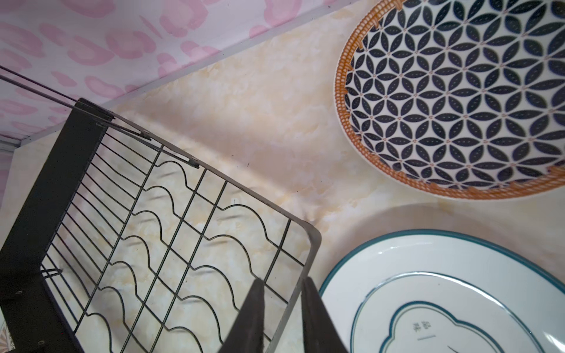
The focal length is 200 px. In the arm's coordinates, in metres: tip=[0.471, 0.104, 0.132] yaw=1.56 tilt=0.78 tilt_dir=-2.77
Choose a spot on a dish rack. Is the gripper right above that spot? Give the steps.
Dish rack: at (142, 243)
Going straight down, the gripper lands at: (321, 258)
Error right in the picture ≈ -0.252 m
Error up in the picture ≈ 0.007 m
Picture right, in the arm's axes = (cos(yaw), sin(yaw)) = (cos(1.56), sin(1.56)) = (0.011, 1.000)
Picture up, in the arm's axes = (-sin(yaw), cos(yaw)) = (-1.000, 0.011)
Move = error right × picture right + error up × picture up = -0.252 × (0.011, 1.000) + 0.007 × (-1.000, 0.011) = (-0.010, -0.252) m
Target = tip + move = (0.471, 0.104) + (-0.010, -0.252) = (0.461, -0.148) m
Length of the move = √((-0.010)² + (-0.252)²) = 0.252 m
Lined up (within 0.02 m)? 0.252 ≥ 0.02, so no
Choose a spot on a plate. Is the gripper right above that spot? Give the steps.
Plate: at (430, 291)
Going straight down, the gripper lands at: (321, 258)
Error right in the picture ≈ 0.090 m
Error up in the picture ≈ -0.019 m
Picture right, in the arm's axes = (cos(yaw), sin(yaw)) = (cos(1.56), sin(1.56)) = (0.011, 1.000)
Picture up, in the arm's axes = (-sin(yaw), cos(yaw)) = (-1.000, 0.011)
Move = error right × picture right + error up × picture up = 0.090 × (0.011, 1.000) + (-0.019) × (-1.000, 0.011) = (0.020, 0.090) m
Target = tip + move = (0.471, 0.104) + (0.020, 0.090) = (0.491, 0.194) m
Length of the move = √(0.020² + 0.090²) = 0.092 m
Lined up (within 0.02 m)? 0.092 ≥ 0.02, so no
